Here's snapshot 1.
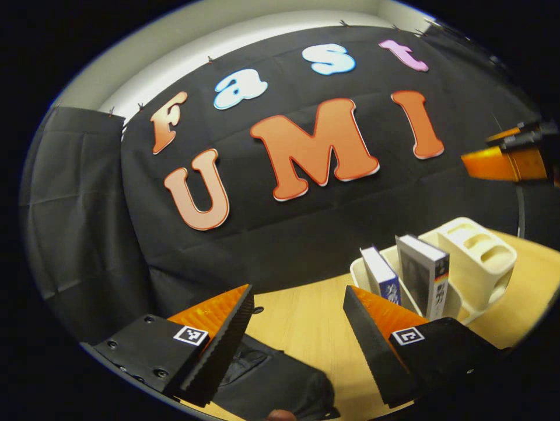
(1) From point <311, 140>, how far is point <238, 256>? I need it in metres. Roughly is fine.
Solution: 0.57 m
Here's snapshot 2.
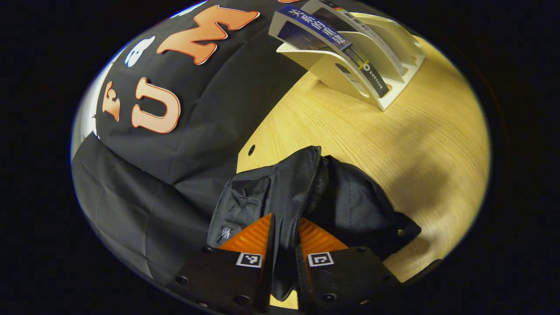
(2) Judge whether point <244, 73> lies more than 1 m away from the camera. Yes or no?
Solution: no
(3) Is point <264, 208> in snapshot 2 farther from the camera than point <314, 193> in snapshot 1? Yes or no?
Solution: no
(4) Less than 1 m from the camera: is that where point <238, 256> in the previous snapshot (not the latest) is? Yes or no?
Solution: yes
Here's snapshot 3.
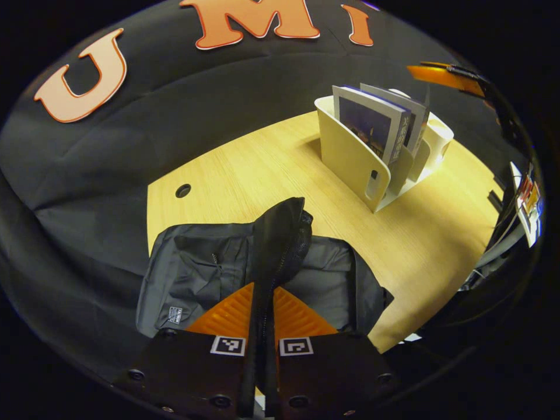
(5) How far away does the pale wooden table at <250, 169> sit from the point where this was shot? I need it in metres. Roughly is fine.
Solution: 0.51 m
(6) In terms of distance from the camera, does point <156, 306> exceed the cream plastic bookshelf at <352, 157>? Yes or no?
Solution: no
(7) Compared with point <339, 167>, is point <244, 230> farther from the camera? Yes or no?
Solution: no
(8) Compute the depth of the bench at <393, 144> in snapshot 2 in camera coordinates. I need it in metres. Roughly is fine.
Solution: 0.15 m
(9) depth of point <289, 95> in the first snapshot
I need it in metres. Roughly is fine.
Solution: 0.55 m
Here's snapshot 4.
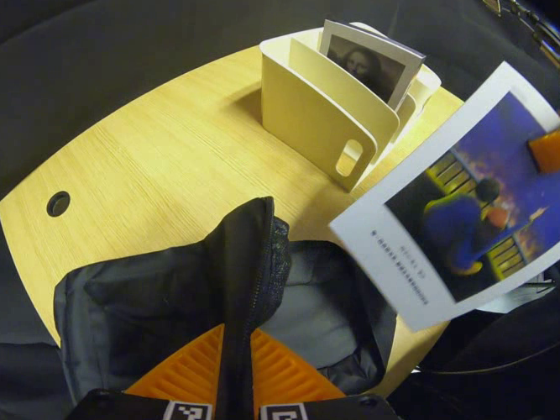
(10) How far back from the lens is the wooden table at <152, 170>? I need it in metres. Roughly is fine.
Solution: 0.42 m
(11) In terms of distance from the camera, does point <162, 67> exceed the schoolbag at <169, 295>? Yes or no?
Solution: yes
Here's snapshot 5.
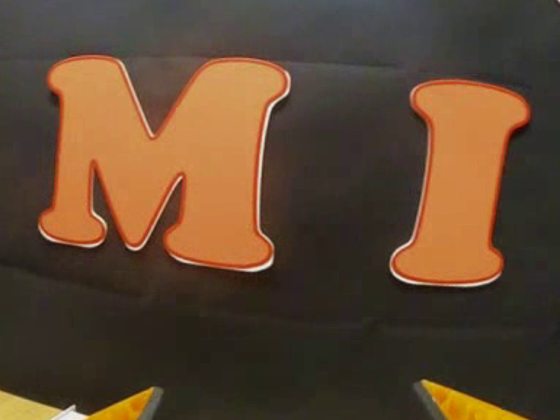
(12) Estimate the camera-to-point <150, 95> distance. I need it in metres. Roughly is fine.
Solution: 0.59 m
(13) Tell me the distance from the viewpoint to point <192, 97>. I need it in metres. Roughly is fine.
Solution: 0.58 m
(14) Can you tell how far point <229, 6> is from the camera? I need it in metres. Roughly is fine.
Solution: 0.57 m
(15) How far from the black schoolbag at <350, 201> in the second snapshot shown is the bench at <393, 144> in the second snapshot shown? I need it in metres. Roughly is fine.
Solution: 0.12 m
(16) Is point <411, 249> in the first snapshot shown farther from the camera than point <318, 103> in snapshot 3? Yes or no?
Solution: no
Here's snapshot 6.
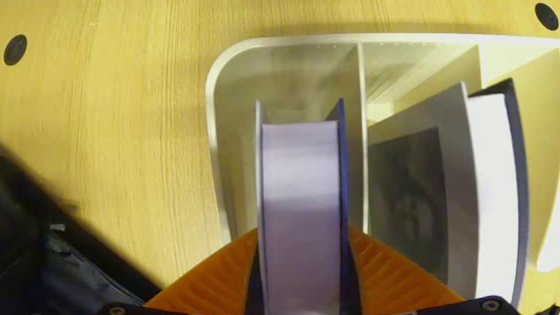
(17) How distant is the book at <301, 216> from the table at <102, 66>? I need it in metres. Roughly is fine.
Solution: 0.36 m
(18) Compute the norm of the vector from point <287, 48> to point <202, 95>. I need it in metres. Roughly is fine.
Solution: 0.20 m
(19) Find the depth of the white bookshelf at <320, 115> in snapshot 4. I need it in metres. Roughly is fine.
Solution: 0.35 m
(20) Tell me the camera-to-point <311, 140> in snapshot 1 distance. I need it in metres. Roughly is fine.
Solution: 0.56 m
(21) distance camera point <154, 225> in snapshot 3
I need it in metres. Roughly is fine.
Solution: 0.46 m
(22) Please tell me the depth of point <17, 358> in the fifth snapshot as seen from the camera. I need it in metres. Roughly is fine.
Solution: 0.70 m
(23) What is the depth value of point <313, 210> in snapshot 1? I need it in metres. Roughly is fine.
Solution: 0.61 m
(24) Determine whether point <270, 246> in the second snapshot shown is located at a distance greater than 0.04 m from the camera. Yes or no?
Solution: yes
